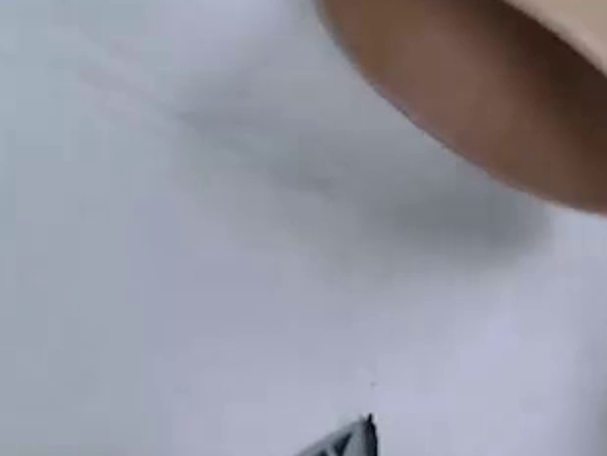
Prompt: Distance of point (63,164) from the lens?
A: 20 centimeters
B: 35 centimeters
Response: A

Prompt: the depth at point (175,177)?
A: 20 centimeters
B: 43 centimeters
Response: A

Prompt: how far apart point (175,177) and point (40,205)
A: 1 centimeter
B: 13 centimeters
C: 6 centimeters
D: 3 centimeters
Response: D

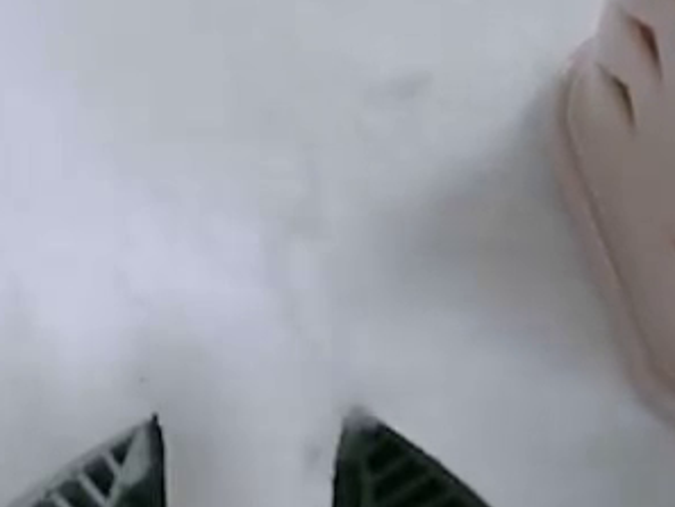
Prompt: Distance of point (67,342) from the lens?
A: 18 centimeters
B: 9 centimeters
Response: A

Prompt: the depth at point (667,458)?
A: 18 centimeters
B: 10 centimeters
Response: A

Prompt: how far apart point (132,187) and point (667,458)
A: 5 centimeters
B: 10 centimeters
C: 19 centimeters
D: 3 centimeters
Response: B

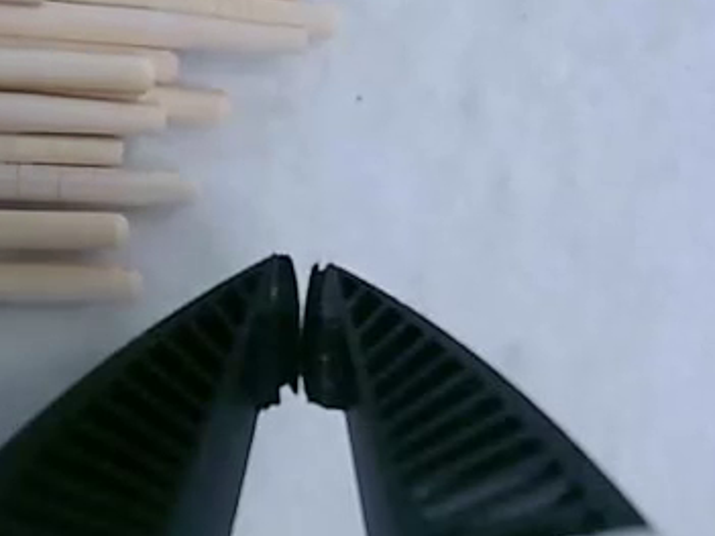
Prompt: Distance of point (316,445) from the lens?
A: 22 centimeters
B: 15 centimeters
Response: B

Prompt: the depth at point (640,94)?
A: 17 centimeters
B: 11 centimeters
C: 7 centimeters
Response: A

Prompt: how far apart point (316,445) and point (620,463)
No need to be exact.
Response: 6 centimeters

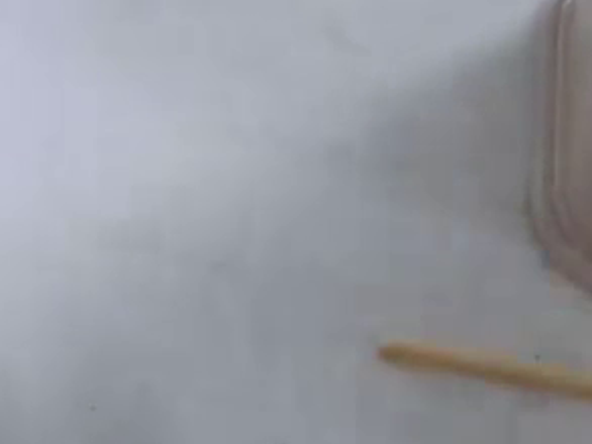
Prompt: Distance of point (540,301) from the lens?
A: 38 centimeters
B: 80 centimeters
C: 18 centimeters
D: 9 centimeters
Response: C

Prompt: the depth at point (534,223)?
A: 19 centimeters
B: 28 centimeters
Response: A

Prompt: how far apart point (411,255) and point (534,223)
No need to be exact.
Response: 2 centimeters

